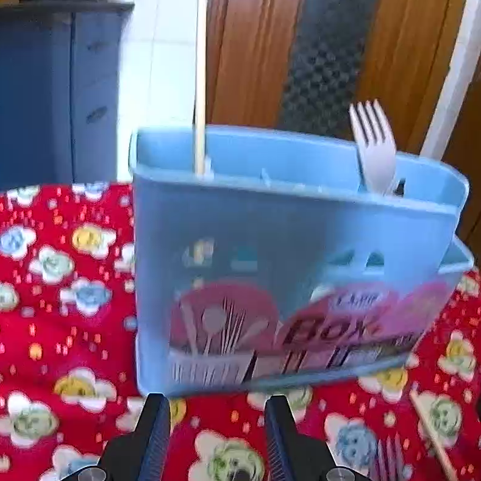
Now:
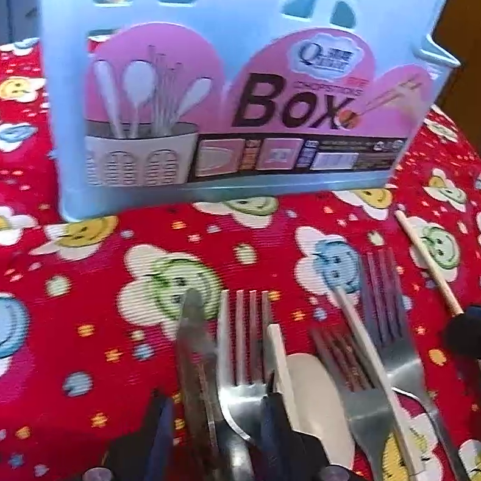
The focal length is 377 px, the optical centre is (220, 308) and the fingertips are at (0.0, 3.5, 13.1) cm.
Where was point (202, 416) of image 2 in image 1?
out of view
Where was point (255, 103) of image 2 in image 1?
[301, 332]
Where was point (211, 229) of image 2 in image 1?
[260, 420]
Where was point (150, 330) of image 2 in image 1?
out of view
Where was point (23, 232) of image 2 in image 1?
[106, 403]
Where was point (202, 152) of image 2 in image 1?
[257, 364]
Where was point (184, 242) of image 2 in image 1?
[238, 431]
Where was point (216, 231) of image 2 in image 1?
[263, 422]
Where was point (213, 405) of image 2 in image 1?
out of view
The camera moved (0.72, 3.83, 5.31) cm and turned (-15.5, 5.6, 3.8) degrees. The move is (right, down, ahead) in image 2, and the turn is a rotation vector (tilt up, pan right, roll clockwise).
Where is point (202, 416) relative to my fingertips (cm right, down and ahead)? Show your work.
Match in image 1: out of view, so can't triangulate
Depth ≈ 12.5 cm
Right of the camera = (x − centre x) × depth / focal length = (202 − 220) × 12.5 / 377 = -0.6 cm
Down from the camera = (y − centre y) × depth / focal length = (416 − 308) × 12.5 / 377 = 3.6 cm
Offset = (right, down, depth) − fingertips = (-0.6, 3.6, 12.5) − (0.0, 3.5, 13.1) = (-0.6, 0.1, -0.6) cm
Between the fingers? yes
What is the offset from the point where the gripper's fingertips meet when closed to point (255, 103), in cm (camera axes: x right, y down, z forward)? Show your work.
Match in image 1: (301, 332)
Lens distortion: too large to triangulate
Depth ≈ 12.8 cm
Right of the camera ≈ 1.3 cm
Down from the camera ≈ -7.8 cm
Offset = (right, down, depth) − fingertips = (1.3, -7.8, 12.8) − (0.0, 3.5, 13.1) = (1.3, -11.3, -0.3) cm
Between the fingers? no
